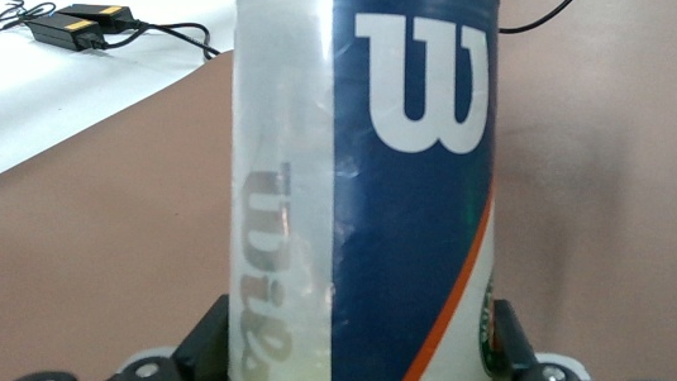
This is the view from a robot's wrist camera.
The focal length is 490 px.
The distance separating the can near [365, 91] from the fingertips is 0.095 metres.
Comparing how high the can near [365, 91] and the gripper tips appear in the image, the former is higher.
